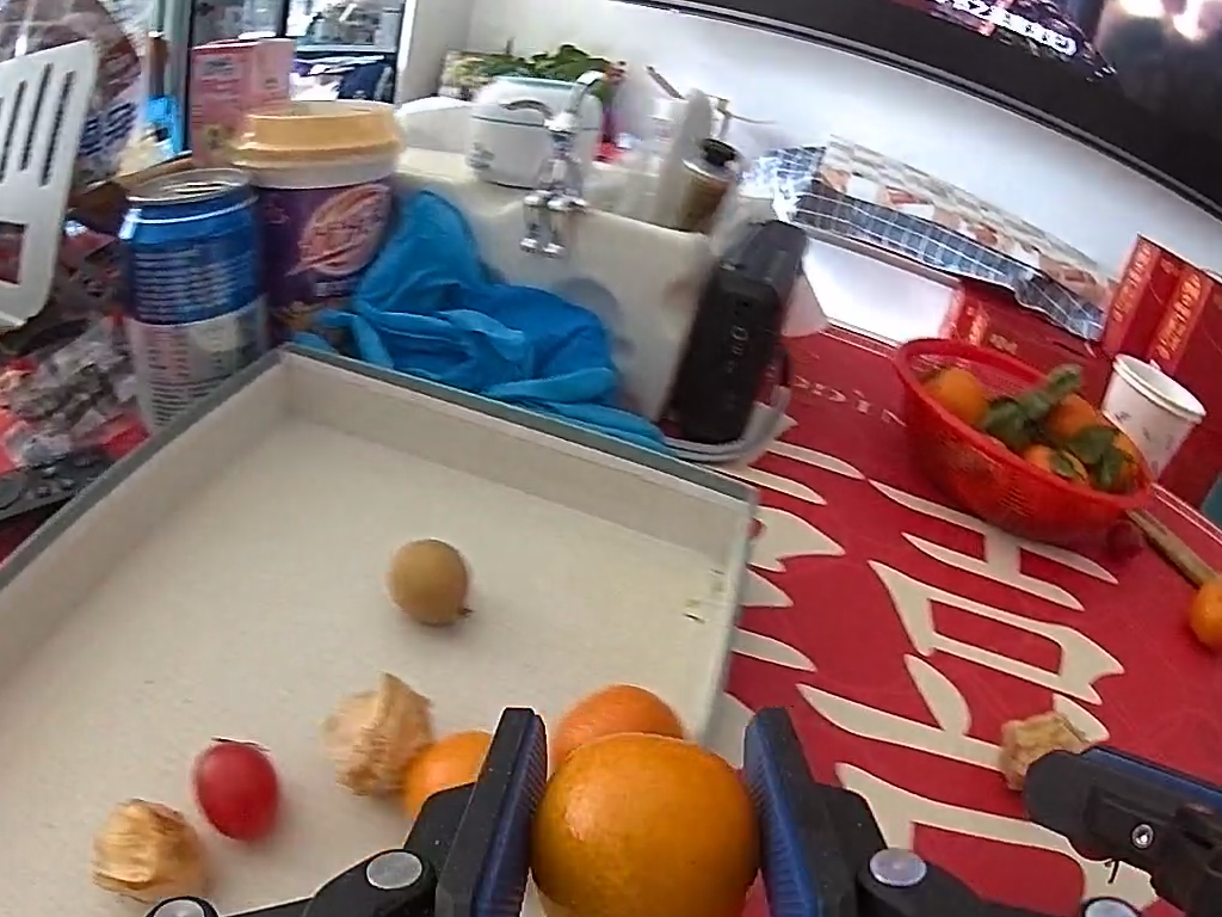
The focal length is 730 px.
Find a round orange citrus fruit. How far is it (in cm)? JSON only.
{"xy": [643, 828], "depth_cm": 9.2}
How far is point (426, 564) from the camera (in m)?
0.21
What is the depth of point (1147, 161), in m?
1.31
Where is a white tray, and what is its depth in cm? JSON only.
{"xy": [205, 596], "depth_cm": 21.3}
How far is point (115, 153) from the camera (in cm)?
31.5
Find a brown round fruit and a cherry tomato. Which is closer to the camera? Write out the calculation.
Brown round fruit: at (431, 579), depth ≈ 21.4 cm
Cherry tomato: at (239, 789), depth ≈ 14.8 cm
Depths: 14.8 < 21.4
Closer to the camera: cherry tomato
